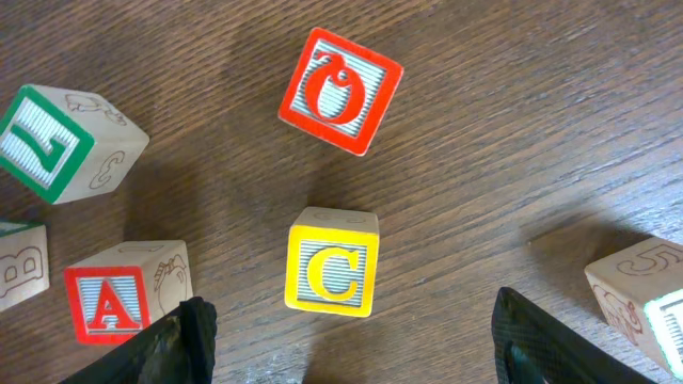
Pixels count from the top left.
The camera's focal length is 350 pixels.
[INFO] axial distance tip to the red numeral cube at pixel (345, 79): 3.9 centimetres
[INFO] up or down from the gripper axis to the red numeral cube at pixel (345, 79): up
